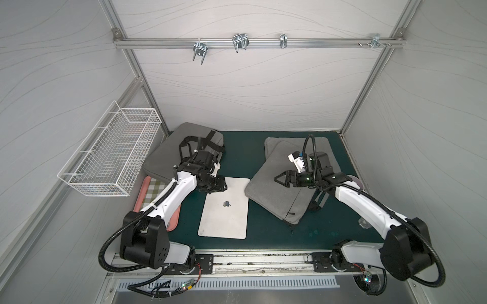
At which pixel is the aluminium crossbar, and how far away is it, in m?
(119, 42), 0.779 m
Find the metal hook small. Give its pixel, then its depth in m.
(283, 42), 0.797 m
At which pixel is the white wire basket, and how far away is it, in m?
(109, 161), 0.697 m
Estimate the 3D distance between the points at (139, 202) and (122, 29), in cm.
78.5
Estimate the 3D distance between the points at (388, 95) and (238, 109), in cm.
76.6
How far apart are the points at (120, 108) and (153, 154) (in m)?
0.341
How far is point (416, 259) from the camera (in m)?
0.428
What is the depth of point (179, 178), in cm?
55.9
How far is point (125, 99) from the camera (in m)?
0.816
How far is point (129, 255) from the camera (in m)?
0.428
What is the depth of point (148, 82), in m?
0.983
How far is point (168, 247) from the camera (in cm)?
46.5
